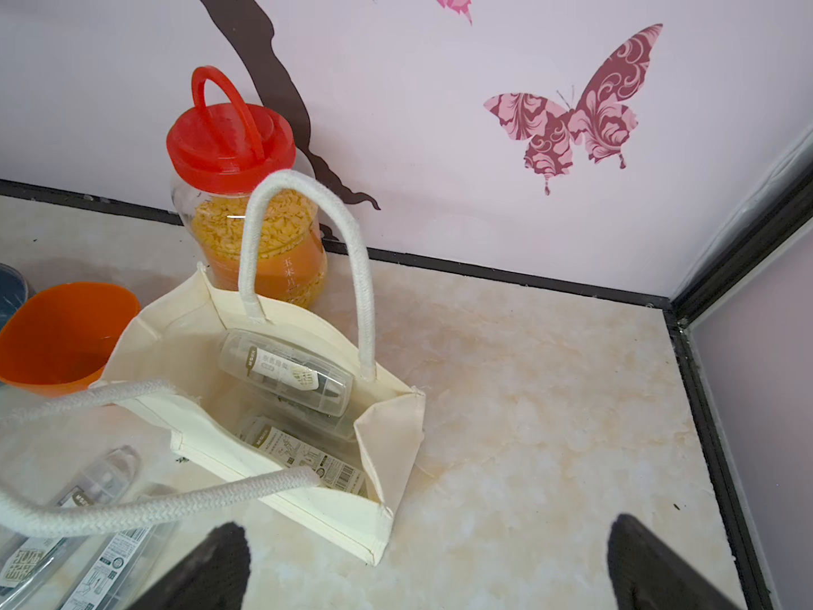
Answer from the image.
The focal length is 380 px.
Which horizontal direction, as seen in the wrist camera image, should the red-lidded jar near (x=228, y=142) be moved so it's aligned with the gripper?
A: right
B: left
A

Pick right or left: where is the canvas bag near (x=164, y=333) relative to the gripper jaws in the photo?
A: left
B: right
A

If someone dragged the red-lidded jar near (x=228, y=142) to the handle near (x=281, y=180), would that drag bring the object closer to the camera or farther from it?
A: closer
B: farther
A

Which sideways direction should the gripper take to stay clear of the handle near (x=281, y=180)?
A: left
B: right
B

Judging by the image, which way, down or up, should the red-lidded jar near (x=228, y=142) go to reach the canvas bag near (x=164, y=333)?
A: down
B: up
A

